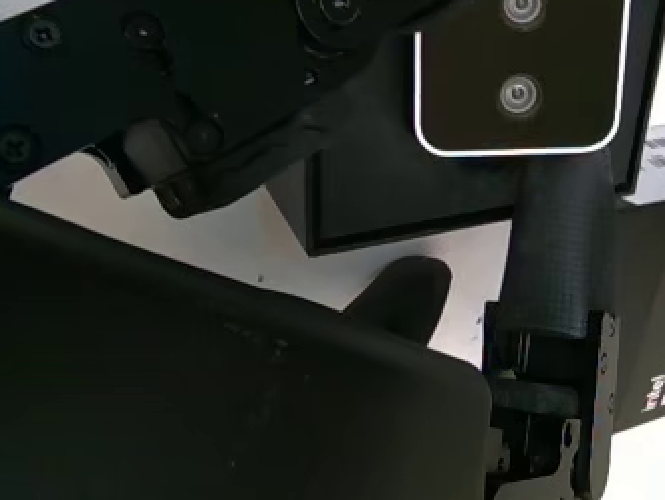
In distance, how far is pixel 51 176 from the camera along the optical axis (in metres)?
0.181

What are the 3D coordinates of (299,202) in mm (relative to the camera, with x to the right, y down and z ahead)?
(-7, -10, 165)

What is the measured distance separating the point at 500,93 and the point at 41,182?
102 millimetres

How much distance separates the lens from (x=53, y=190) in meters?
0.183

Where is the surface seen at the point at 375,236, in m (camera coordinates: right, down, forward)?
(0.010, -0.003, 0.172)

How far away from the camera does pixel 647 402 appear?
0.253 meters

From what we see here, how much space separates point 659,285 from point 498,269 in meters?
0.048

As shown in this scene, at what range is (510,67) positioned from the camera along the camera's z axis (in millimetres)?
149

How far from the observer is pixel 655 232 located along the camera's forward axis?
0.207 meters

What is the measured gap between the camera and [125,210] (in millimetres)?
192

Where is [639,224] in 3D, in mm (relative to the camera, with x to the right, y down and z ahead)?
(82, -6, 203)

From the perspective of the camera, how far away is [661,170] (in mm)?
213

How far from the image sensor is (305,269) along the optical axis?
217mm

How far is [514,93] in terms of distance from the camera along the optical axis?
0.151 meters

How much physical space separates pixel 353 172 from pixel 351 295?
73mm
